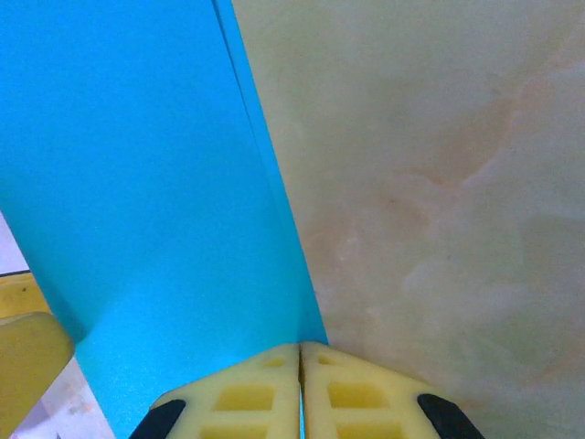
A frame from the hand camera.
Gripper-to-blue paper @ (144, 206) alignment offset, please. Round it. Say it as you would aloud.
Four centimetres left and four centimetres up

depth from camera for the blue paper
Round it. Say it as you would aloud.
Nine centimetres

